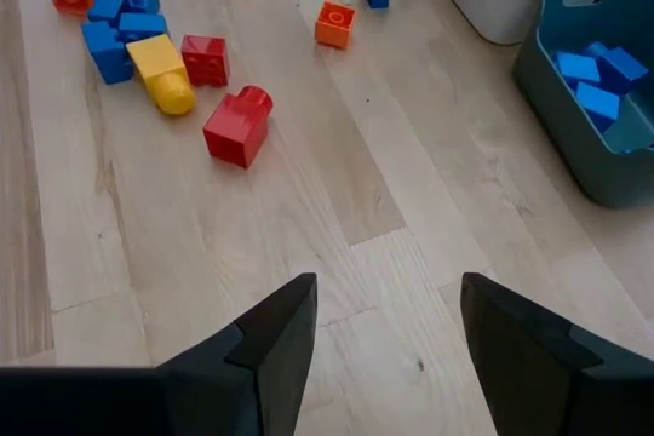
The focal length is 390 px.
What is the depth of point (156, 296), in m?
0.246
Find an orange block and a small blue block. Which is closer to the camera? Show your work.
Orange block: pixel (334, 22), depth ≈ 35.3 cm
Small blue block: pixel (141, 26), depth ≈ 30.5 cm
Compare the depths: 30.5 < 35.3
Closer to the camera: small blue block
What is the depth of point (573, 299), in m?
0.287
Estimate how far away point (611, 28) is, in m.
0.386
